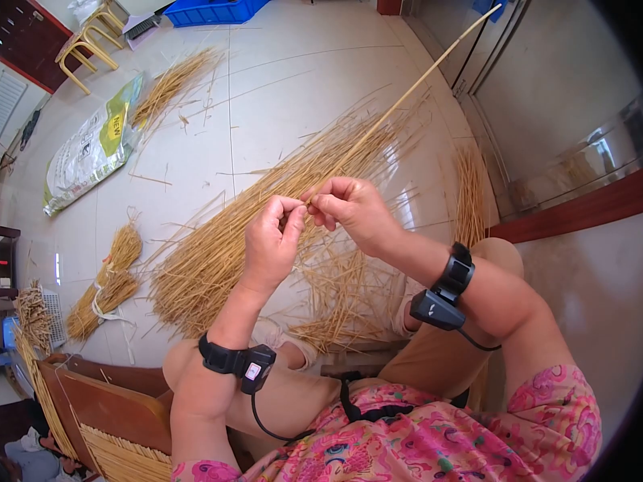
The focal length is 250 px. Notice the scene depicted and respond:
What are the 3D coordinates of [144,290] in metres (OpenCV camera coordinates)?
(-0.661, 0.197, 0.745)

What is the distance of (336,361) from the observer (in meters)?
0.668

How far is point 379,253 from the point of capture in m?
0.287

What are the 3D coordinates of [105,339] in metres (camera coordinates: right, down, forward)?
(-0.956, 0.465, 0.728)

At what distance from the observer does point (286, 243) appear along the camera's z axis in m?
0.289

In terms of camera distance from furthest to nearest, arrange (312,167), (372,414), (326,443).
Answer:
(312,167) > (372,414) > (326,443)

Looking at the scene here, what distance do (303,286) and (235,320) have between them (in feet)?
1.489

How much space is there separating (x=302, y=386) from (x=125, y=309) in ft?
2.700

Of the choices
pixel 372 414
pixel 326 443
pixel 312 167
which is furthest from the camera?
pixel 312 167

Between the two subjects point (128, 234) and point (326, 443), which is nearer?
point (326, 443)

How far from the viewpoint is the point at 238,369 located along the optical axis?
10.85 inches

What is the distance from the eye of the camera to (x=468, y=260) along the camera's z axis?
0.254 meters

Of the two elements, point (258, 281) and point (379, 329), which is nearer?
point (258, 281)

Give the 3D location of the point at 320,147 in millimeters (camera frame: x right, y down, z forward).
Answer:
(1, -300, 761)

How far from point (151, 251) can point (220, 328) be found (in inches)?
27.66

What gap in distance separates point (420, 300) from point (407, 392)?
0.222m

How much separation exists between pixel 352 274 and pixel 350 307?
0.097m

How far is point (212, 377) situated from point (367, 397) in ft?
0.833

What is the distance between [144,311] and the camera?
743 millimetres

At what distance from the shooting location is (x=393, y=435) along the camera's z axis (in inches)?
8.76

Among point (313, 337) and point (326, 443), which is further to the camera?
point (313, 337)

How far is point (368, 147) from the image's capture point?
0.731 metres

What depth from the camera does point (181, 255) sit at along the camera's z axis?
0.730 m
